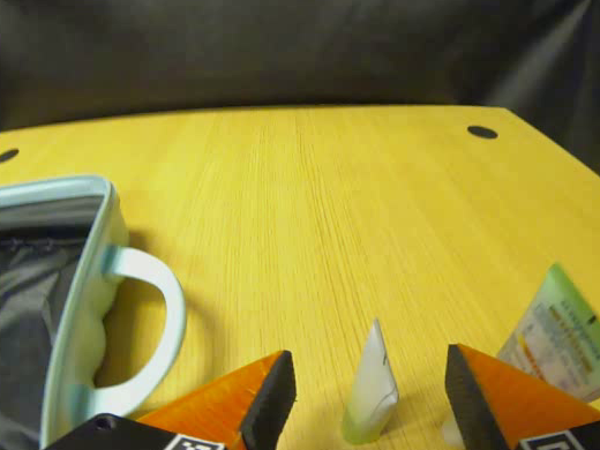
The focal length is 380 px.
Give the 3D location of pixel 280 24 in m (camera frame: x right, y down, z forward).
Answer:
(-0.045, -0.364, 0.519)

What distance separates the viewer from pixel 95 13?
1.563 ft

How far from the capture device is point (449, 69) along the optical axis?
1.978 ft

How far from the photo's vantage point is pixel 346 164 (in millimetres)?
477

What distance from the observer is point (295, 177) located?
454mm

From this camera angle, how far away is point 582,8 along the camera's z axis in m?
0.489

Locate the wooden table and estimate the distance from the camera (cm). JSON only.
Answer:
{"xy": [347, 214], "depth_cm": 39.3}

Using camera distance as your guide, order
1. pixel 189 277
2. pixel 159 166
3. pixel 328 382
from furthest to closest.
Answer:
pixel 159 166, pixel 189 277, pixel 328 382

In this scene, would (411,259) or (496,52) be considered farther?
(496,52)

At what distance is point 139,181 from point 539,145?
63.6cm

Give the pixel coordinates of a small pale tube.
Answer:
(370, 375)

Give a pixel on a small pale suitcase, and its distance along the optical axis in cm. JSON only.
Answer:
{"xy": [82, 271], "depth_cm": 21.8}

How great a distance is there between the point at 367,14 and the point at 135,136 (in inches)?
17.86

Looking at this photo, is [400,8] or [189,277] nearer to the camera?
[189,277]

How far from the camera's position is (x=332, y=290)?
1.026ft

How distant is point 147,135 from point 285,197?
313 millimetres

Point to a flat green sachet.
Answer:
(569,340)

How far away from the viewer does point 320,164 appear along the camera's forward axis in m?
0.478

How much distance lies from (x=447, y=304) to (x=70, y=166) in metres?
0.551

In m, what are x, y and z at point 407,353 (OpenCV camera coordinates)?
(0.077, 0.112, 0.256)

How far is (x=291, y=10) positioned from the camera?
503mm
